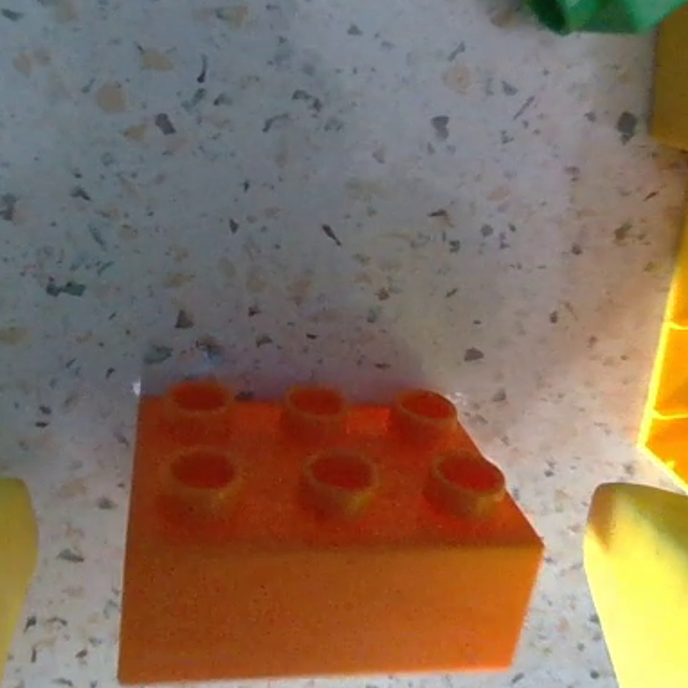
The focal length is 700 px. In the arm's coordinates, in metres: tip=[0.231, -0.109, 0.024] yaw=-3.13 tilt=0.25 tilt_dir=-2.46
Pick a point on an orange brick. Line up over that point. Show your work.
Orange brick: pixel (317, 535)
Spot straight below the gripper: (308, 517)
Gap right in the picture ≈ -0.001 m
Gap up in the picture ≈ 0.009 m (measured in the arm's xy plane; from this camera angle, the point appears below the landing spot)
Picture right, in the arm's axes = (cos(yaw), sin(yaw)) = (cos(-3.13), sin(-3.13)) = (-1.000, -0.012)
Picture up, in the arm's axes = (-sin(yaw), cos(yaw)) = (0.012, -1.000)
Move = gap right * picture right + gap up * picture up = -0.001 * (-1.000, -0.012) + 0.009 * (0.012, -1.000) = (0.001, -0.009) m
New position = tip + move = (0.231, -0.109) + (0.001, -0.009) = (0.232, -0.118) m
Distance to move = sqrt(0.001^2 + (-0.009)^2) = 0.009 m
Already lined up (within 0.02 m)? 0.009 < 0.02, so yes
